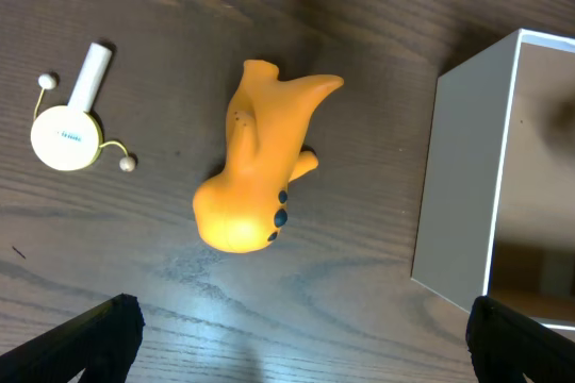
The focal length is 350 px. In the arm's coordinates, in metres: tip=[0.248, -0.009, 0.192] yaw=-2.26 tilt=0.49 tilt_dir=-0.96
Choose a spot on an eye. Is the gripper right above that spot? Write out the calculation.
Eye: pixel (281, 214)
Going straight down, the gripper lands at: (267, 242)
Error right in the image ≈ 0.009 m
Error up in the image ≈ 0.020 m
Image right, in the arm's axes = (cos(yaw), sin(yaw)) = (cos(-2.26), sin(-2.26)) = (-0.636, -0.772)
Image up, in the arm's axes = (-sin(yaw), cos(yaw)) = (0.772, -0.636)
Move = error right × image right + error up × image up = 0.009 × (-0.636, -0.772) + 0.020 × (0.772, -0.636) = (0.010, -0.020) m
Goal = tip + move = (0.248, -0.009) + (0.010, -0.020) = (0.258, -0.029) m
Length of the move = √(0.010² + (-0.020)²) = 0.022 m
Lined up (within 0.02 m)? 0.022 ≥ 0.02, so no
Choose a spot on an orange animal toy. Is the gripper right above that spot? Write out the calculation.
Orange animal toy: pixel (241, 197)
Going straight down, the gripper lands at: (267, 242)
Error right in the image ≈ -0.020 m
Error up in the image ≈ 0.032 m
Image right, in the arm's axes = (cos(yaw), sin(yaw)) = (cos(-2.26), sin(-2.26)) = (-0.636, -0.772)
Image up, in the arm's axes = (-sin(yaw), cos(yaw)) = (0.772, -0.636)
Move = error right × image right + error up × image up = -0.020 × (-0.636, -0.772) + 0.032 × (0.772, -0.636) = (0.037, -0.005) m
Goal = tip + move = (0.248, -0.009) + (0.037, -0.005) = (0.285, -0.014) m
Length of the move = √(0.037² + (-0.005)²) = 0.037 m
Lined up (within 0.02 m)? 0.037 ≥ 0.02, so no
